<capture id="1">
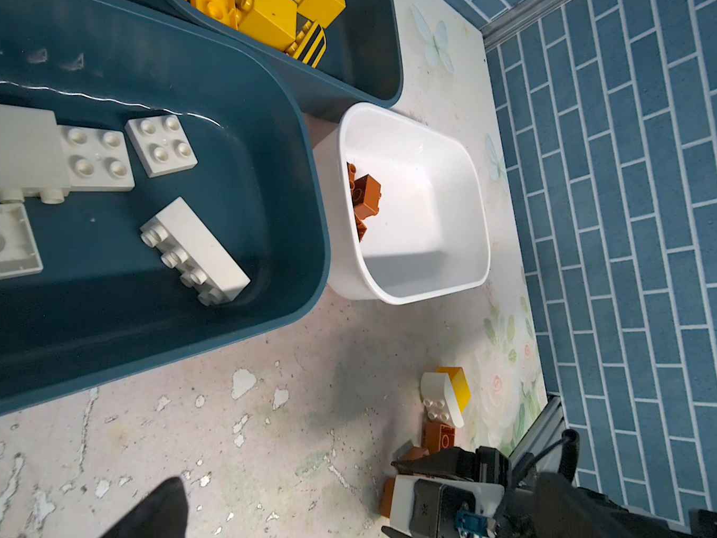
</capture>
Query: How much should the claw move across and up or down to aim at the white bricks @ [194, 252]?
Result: left by 9.8 cm, then up by 0.6 cm
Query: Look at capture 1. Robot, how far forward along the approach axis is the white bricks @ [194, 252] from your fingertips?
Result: 14.0 cm
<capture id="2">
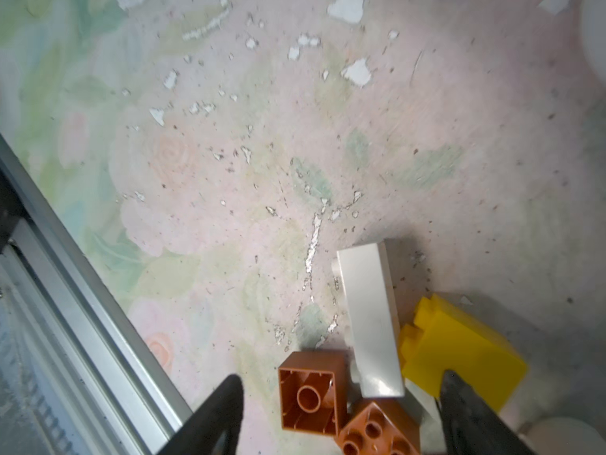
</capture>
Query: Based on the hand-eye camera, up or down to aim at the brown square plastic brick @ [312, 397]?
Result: down
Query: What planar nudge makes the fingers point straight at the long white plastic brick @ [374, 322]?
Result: right by 1.8 cm, then up by 0.1 cm
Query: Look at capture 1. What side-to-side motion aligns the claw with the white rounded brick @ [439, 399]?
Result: right by 9.3 cm
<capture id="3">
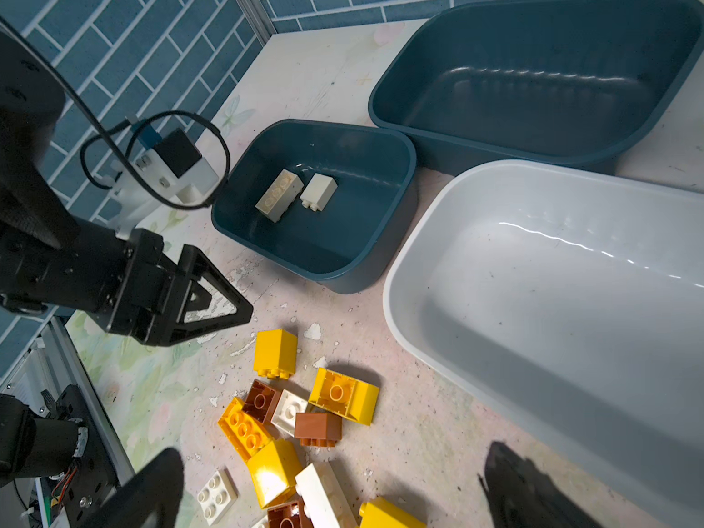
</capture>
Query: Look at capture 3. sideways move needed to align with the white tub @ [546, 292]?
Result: right by 17.9 cm
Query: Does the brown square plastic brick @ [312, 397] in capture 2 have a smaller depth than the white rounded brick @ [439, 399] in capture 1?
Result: yes
